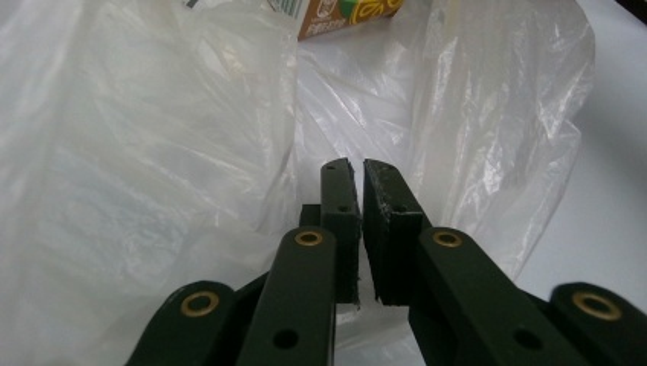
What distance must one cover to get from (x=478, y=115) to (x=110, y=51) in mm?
157

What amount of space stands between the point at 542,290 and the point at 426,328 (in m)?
0.07

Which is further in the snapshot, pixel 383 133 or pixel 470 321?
pixel 383 133

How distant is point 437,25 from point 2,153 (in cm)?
18.8

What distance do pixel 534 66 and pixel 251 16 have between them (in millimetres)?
161

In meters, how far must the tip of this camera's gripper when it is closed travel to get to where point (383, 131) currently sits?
0.03

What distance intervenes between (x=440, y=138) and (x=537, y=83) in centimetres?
8.9

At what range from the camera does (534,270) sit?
0.12m

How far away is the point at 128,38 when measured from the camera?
11.4 cm

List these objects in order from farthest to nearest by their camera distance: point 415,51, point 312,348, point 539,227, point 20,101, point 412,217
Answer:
point 415,51
point 539,227
point 20,101
point 412,217
point 312,348

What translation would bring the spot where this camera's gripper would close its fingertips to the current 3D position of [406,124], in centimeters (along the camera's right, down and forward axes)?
(2.5, -2.7, 2.9)

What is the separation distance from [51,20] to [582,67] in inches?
10.59

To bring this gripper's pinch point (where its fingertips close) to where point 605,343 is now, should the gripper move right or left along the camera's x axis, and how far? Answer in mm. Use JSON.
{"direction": "right", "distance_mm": 34}

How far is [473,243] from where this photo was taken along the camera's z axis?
7.2 centimetres

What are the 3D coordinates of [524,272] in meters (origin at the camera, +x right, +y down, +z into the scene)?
(0.069, 0.031, 0.114)

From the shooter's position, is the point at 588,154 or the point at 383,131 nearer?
the point at 383,131

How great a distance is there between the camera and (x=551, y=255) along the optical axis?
13.5 cm

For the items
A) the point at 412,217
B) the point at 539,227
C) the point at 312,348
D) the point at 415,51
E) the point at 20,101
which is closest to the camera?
the point at 312,348

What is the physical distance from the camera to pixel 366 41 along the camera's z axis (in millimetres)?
157

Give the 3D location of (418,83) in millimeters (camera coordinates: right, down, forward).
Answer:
(45, -48, 158)

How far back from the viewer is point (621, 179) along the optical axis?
0.558 feet

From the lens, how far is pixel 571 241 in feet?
0.46

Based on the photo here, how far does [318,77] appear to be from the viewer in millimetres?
136

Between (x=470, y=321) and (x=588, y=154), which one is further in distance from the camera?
(x=588, y=154)

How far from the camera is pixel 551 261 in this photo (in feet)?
0.44

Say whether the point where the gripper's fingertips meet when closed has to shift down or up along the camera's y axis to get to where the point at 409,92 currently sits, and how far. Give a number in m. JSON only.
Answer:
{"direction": "up", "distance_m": 0.044}

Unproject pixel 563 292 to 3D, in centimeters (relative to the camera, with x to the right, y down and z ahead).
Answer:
(4.5, 2.0, 6.1)
